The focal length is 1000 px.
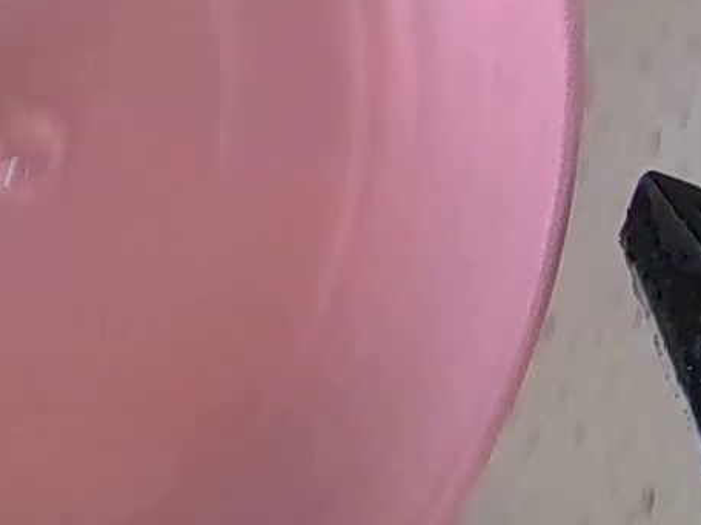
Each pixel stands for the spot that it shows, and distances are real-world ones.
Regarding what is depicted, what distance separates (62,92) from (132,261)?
0.088ft

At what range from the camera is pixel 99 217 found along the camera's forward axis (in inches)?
5.63

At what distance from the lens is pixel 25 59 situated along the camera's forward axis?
0.135 meters

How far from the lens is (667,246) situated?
10.1 centimetres

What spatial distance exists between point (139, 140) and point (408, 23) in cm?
4.3

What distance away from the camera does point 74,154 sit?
0.459ft

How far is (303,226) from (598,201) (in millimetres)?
50

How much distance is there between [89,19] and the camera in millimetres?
136

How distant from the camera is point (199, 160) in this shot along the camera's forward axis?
146 mm

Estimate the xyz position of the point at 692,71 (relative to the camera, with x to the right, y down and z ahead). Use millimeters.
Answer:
(53, -31, 169)

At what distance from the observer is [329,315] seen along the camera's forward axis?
0.155 metres

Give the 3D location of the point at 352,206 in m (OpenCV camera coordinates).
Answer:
(0.000, -0.008, 0.153)

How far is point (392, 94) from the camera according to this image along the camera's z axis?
151mm

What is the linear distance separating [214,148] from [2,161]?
31 millimetres

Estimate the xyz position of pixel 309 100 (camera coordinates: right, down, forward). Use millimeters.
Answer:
(-6, -24, 148)

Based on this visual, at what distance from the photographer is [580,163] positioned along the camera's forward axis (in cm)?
16.8

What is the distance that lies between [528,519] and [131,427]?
0.234 feet
